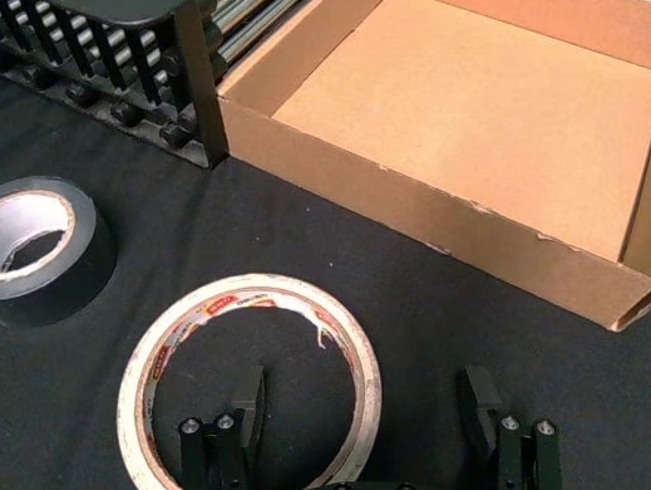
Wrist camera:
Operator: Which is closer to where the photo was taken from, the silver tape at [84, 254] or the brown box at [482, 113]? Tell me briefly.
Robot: Should be the silver tape.
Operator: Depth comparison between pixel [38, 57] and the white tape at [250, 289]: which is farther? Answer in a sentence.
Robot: Pixel [38, 57] sits farther back.
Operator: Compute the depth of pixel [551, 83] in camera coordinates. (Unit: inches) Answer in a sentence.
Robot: It's roughly 11.4 inches from the lens.
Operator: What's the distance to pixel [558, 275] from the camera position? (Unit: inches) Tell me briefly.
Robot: About 7.5 inches from the camera.
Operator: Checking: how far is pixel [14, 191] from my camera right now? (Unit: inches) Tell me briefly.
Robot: Approximately 8.2 inches.
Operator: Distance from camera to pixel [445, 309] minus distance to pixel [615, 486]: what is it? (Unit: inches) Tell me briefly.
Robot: Around 1.5 inches deeper.
